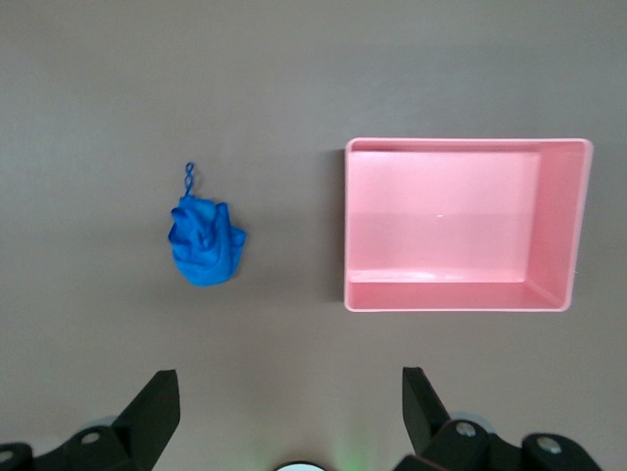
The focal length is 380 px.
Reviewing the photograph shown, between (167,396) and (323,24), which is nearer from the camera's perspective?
(167,396)

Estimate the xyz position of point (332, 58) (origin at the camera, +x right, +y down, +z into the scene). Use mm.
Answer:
(25, -268, 568)

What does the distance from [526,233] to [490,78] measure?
0.820 ft

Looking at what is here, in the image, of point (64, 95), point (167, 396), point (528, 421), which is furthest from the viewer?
point (528, 421)

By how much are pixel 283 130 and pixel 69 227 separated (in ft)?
1.28

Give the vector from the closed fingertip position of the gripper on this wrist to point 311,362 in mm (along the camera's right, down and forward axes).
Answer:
(3, 161, 503)

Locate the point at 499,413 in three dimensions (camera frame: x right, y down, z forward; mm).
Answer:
(333, 321, 683)

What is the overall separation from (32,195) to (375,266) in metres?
0.57

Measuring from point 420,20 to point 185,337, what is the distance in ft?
2.08

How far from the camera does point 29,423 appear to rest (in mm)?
696

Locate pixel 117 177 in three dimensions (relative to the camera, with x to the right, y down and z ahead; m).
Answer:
(-0.320, -0.097, 0.607)

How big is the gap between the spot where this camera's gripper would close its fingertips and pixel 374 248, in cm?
47.3

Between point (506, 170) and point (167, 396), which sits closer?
point (167, 396)

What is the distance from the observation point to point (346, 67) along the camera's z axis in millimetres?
570

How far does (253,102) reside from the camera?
0.58 metres

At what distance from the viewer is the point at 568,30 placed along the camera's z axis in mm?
555

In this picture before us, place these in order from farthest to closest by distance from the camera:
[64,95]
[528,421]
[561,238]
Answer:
[528,421]
[64,95]
[561,238]

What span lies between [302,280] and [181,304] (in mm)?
212

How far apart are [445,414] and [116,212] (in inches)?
24.81

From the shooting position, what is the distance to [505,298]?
576mm

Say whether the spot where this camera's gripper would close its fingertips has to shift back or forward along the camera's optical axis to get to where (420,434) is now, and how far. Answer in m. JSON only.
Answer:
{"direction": "back", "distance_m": 0.042}

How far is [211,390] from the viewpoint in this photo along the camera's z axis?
68.0cm

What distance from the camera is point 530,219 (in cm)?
61.0

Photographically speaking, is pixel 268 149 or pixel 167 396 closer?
pixel 167 396

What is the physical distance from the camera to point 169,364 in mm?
671

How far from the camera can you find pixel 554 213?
0.56 meters

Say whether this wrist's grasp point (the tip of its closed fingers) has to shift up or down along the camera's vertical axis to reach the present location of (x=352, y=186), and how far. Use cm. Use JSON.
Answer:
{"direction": "up", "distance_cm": 13.9}
